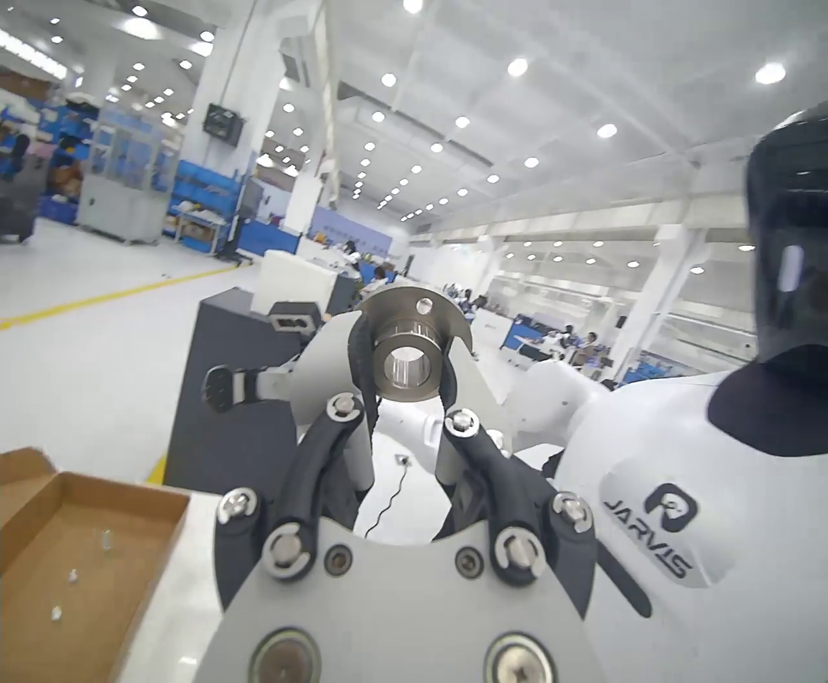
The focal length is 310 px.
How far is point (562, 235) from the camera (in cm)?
779.0
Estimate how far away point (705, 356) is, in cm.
554.7
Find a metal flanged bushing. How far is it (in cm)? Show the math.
Location: (415, 323)
Endpoints: (408, 285), (431, 397)
Apparent size = √((431 − 408)² + (397 − 285)²) = 114 px
Physical size ≈ 4.9 cm
Depth = focal length × physical size / apparent size = 310 × 4.9 / 114 = 13.3 cm
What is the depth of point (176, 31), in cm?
488.3
